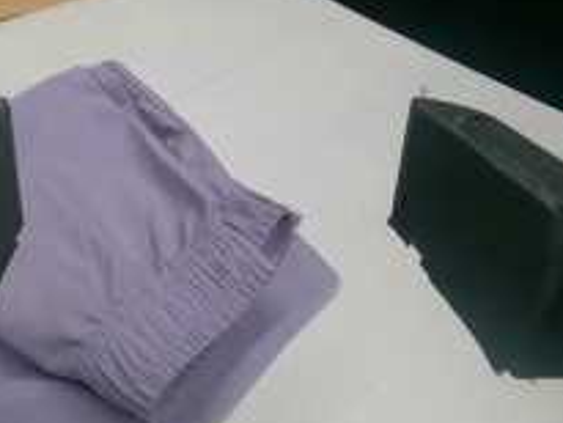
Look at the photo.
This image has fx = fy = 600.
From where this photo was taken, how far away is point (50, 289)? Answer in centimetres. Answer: 24.1 centimetres
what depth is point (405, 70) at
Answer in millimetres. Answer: 511 millimetres
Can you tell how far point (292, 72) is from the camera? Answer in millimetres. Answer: 468 millimetres
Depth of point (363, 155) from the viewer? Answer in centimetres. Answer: 41.3 centimetres
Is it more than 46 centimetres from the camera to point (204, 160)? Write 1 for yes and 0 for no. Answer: 0
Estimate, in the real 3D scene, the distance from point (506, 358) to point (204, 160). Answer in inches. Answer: 10.4 inches
